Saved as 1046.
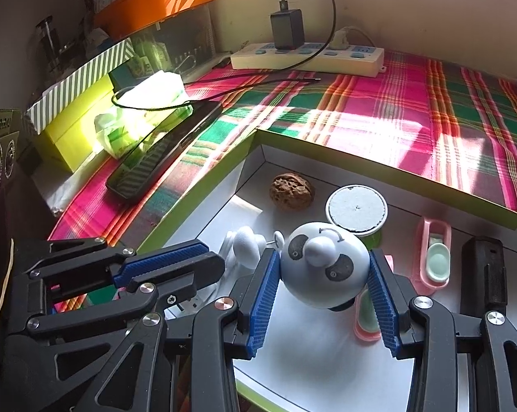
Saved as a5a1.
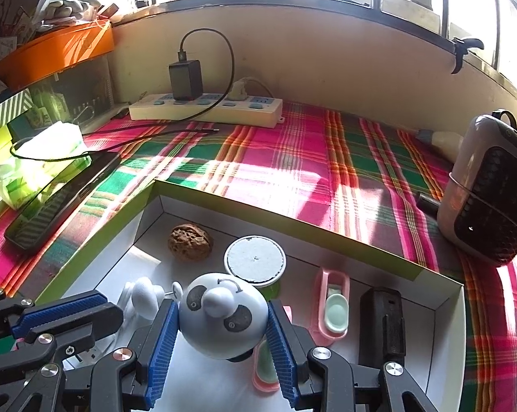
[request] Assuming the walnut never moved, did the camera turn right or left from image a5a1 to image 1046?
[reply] Left
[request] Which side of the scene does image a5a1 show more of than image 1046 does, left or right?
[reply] Right
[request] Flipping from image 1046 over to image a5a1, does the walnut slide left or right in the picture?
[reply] Left
